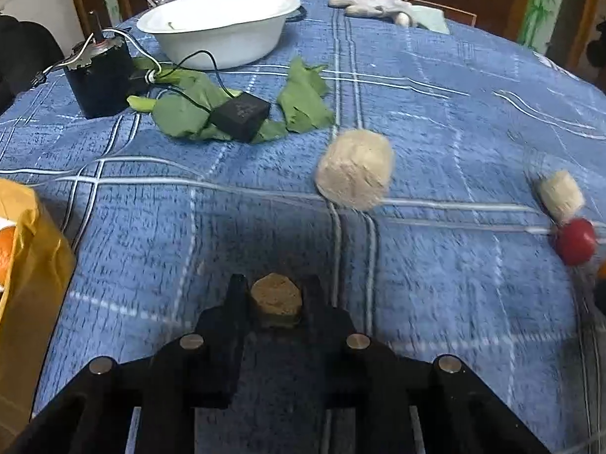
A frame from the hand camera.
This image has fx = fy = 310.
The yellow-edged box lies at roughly 0.097 meters from the camera.
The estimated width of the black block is 0.028 meters.
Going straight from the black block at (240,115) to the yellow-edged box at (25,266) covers 0.140 meters.
